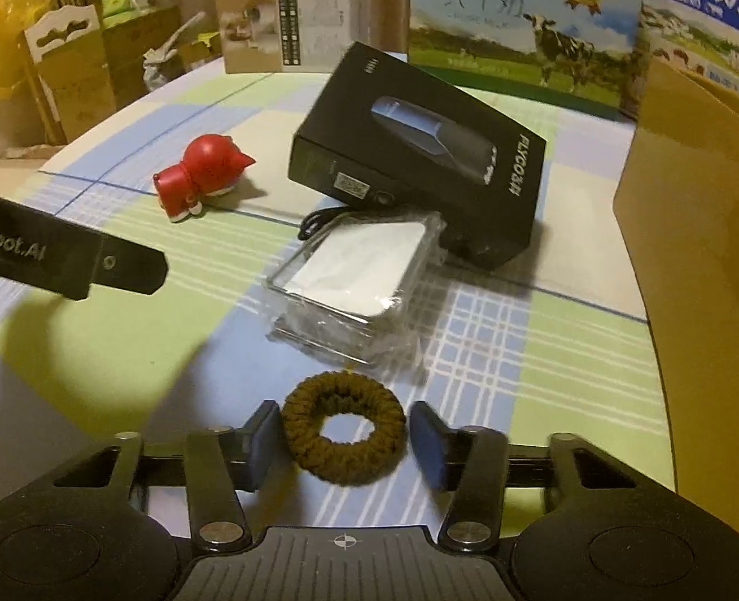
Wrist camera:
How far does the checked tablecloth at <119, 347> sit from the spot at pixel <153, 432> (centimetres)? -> 5.7 centimeters
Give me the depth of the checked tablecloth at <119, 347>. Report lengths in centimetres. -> 18.9 centimeters
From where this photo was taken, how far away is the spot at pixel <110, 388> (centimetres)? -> 17.2 centimeters
